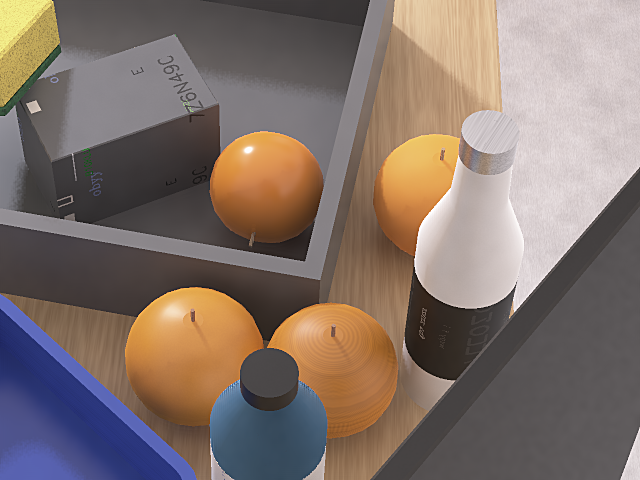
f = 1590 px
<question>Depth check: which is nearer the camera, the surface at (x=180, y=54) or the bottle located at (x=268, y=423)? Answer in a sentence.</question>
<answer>It's the bottle located at (x=268, y=423).</answer>
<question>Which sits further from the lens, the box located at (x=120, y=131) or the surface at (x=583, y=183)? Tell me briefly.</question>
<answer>The surface at (x=583, y=183), by depth.</answer>
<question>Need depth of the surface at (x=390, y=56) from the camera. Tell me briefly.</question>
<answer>117.2 cm from the camera.</answer>
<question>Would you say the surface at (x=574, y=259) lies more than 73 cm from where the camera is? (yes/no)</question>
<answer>No</answer>
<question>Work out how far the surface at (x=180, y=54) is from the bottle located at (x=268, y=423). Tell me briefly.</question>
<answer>33.1 cm or so.</answer>
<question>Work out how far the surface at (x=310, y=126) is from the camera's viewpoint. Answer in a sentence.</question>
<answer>The depth is 112.4 cm.</answer>
